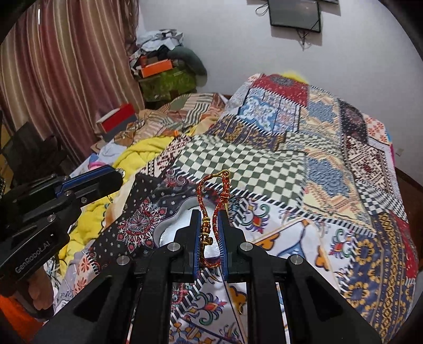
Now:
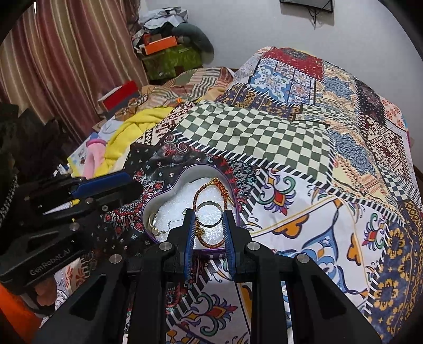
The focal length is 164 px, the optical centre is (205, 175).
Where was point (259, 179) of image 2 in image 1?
[241, 206]
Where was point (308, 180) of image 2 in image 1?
[280, 206]
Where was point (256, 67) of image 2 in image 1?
[246, 98]
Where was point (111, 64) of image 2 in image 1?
[109, 84]
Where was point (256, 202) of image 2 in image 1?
[240, 224]
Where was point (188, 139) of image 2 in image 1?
[185, 173]
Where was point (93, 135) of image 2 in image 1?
[93, 157]
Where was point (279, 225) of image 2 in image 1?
[257, 241]
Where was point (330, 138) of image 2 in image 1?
[305, 167]
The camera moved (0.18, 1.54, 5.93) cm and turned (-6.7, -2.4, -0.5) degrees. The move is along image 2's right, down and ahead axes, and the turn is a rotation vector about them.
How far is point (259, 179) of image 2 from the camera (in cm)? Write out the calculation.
Match in image 1: (241, 206)
Lens distortion: small
Corrected for the turn = (241, 206) rotated by (6.7, 2.4, 0.5) degrees = (247, 187)
Disparity in x = 247 − 259 = -12 px
Pixels from centre = 247 − 205 = 42 px
Depth = (focal length × move right − pixels from centre × move ahead) ÷ disparity = (164 × 0.18 − 42 × 5.93) ÷ (-12) = (29.52 − 249.06) ÷ (-12) = -219.54 ÷ (-12) = 18.3 cm
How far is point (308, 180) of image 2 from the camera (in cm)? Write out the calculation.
Match in image 1: (280, 206)
Lens distortion: too large to triangulate
Depth ≈ 16.0 cm
